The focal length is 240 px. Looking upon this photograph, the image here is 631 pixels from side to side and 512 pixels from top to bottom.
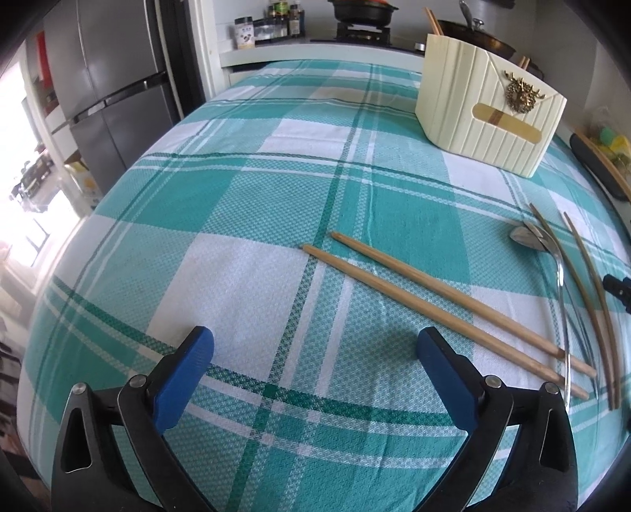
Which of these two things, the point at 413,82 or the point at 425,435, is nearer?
the point at 425,435

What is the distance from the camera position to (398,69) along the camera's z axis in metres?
0.450

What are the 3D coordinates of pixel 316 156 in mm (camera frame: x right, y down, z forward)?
(2, -91, 198)

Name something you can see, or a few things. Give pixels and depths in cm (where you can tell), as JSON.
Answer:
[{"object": "metal spoon", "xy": [529, 236]}, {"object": "checked cloth", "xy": [276, 189], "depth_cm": 17.5}, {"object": "cream holder", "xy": [489, 114], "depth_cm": 16.2}]

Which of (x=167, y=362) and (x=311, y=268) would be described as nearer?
(x=167, y=362)

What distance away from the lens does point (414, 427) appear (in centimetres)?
8.4

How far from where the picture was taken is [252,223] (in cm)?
15.3

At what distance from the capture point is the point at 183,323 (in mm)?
115

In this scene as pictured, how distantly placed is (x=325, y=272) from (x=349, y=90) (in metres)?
0.345

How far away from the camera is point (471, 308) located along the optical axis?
116 mm

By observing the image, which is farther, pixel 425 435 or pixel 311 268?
pixel 311 268

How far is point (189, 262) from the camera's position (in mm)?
138

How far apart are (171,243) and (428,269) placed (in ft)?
0.545

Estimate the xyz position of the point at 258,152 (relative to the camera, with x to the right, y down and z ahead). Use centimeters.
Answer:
(-5.1, -10.0, 20.5)

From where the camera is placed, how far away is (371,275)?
127 mm

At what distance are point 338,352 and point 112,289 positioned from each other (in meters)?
0.153

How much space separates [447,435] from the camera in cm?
7.9

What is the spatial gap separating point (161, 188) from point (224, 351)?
6.43 inches
